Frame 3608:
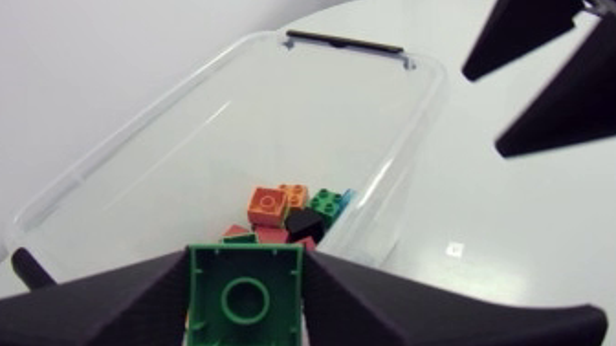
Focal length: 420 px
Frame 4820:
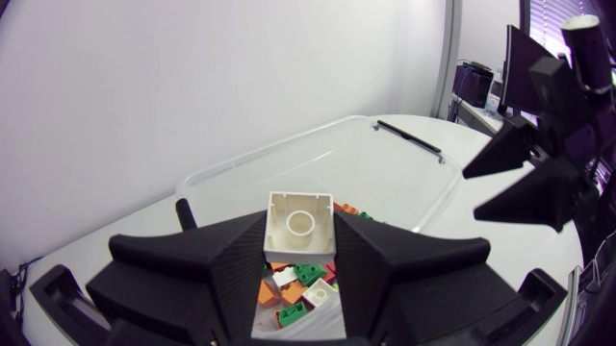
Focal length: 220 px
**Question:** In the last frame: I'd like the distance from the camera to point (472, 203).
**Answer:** About 37.6 cm from the camera.

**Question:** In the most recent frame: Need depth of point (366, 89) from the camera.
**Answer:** Roughly 74.4 cm from the viewpoint.

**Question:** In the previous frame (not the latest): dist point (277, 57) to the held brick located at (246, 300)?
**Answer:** Best guess: 29.0 cm.

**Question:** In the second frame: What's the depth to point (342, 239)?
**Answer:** 8.1 cm or so.

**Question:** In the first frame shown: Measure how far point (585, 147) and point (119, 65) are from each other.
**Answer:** Estimated: 64.2 cm.

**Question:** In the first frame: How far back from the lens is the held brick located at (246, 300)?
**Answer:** 10.5 cm or so.

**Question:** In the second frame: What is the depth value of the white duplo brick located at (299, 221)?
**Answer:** The white duplo brick located at (299, 221) sits about 10.4 cm away.

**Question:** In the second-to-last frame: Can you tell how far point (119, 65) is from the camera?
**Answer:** Somewhere near 52.7 cm.

